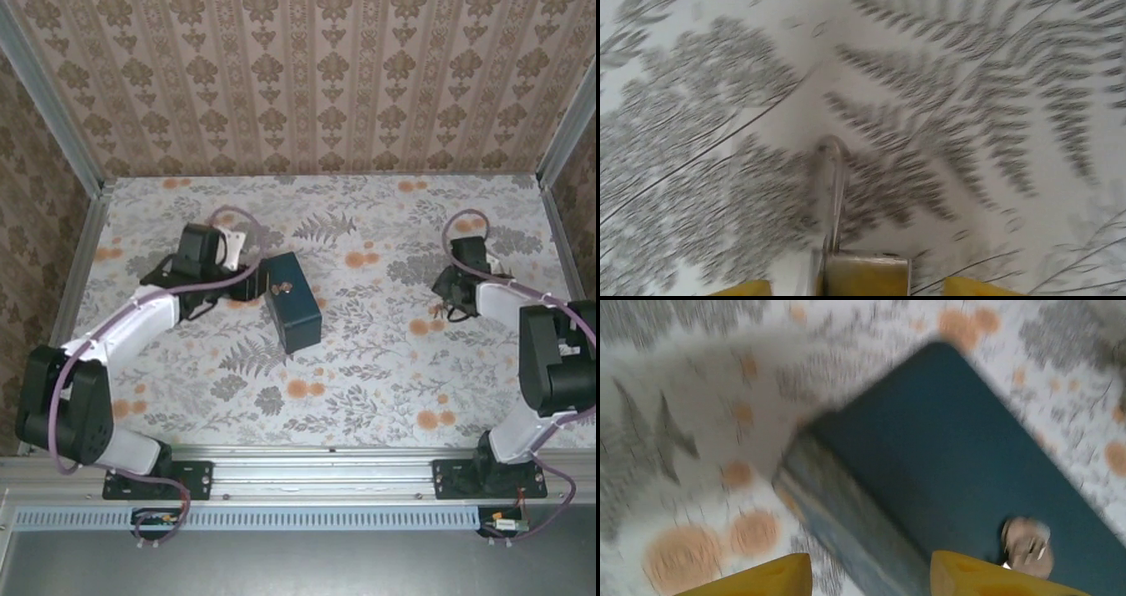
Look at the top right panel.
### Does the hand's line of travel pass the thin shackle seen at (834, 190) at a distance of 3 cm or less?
Yes.

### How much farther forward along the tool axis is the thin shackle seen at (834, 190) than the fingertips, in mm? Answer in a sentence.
Along where the gripper points, the separation between its tips and the thin shackle seen at (834, 190) is 36 mm.

